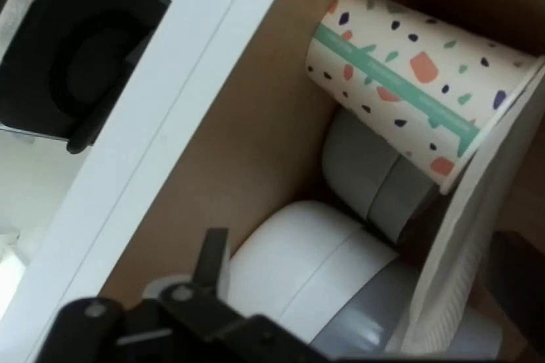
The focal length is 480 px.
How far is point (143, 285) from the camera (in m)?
0.305
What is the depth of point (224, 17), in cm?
23.3
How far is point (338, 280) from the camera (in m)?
0.367
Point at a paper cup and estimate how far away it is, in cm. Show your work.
Position in the image: (427, 81)
Endpoints: (330, 6), (493, 125)
Span in the image = √((493 − 330)² + (125 − 6)²) = 202 px
Physical span ≈ 11.0 cm
Depth = focal length × physical span ÷ span in the image = 480 × 11.0 ÷ 202 = 26.1 cm
